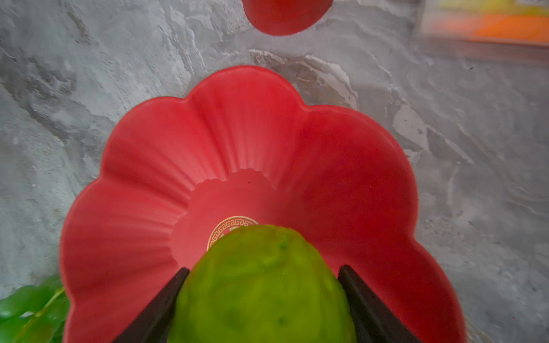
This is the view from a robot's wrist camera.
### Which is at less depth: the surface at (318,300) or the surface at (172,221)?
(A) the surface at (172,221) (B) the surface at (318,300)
(B) the surface at (318,300)

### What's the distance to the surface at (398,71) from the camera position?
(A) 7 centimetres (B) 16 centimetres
(B) 16 centimetres

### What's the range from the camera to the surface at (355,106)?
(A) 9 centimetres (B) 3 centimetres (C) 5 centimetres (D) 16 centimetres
(D) 16 centimetres

